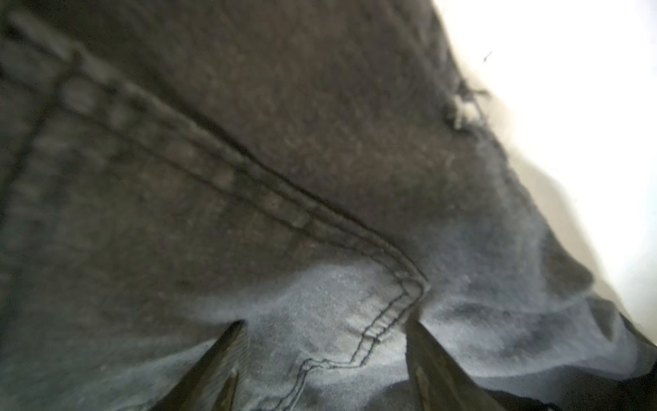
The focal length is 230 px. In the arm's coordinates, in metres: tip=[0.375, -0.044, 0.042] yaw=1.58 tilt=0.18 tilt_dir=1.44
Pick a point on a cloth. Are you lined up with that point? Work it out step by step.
Cloth: at (167, 119)
Going straight down, the gripper lands at: (323, 321)
Error right in the picture ≈ -0.031 m
Error up in the picture ≈ 0.081 m
Picture right, in the arm's axes = (cos(yaw), sin(yaw)) = (cos(1.58), sin(1.58)) = (-0.009, 1.000)
Picture up, in the arm's axes = (-sin(yaw), cos(yaw)) = (-1.000, -0.009)
Move = error right · picture right + error up · picture up = -0.031 · (-0.009, 1.000) + 0.081 · (-1.000, -0.009) = (-0.081, -0.032) m
New position = tip + move = (0.375, -0.044) + (-0.081, -0.032) = (0.294, -0.076) m
Distance to move = √((-0.081)² + (-0.032)²) = 0.087 m
Lined up (within 0.02 m)? 0.087 ≥ 0.02, so no
